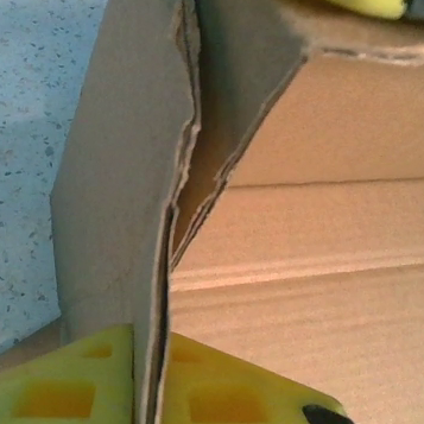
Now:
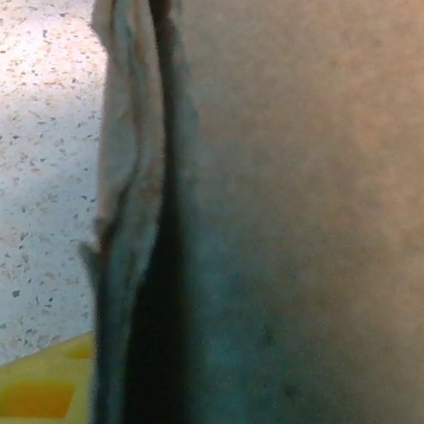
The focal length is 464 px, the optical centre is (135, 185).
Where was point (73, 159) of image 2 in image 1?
[22, 12]
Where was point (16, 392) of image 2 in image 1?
on the gripper
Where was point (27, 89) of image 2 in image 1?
out of view
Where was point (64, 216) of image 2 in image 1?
[15, 58]
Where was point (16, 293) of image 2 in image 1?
out of view
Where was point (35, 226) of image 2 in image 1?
out of view
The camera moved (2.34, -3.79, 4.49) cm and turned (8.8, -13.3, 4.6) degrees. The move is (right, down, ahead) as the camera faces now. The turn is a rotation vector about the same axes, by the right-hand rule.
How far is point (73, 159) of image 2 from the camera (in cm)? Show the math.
Same point in image 1: (22, 12)
Lens distortion: small
Corrected for the turn = (22, 12) rotated by (-8.8, 13.3, -4.6) degrees = (125, 98)
Shift in y = 98 - 159 = -61 px
Pixels from centre = 98 - 185 = -87 px
Depth = (focal length × move down - pixels from centre × move ahead) / shift = (464 × (-3.79) - (-87) × 4.49) / (-61) = (-1758.56 - (-390.63)) / (-61) = -1367.93 / (-61) = 22.4 cm
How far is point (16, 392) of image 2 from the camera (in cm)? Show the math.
Same point in image 1: it moves with the camera, so can't triangulate
Depth by eye ≈ 7.0 cm
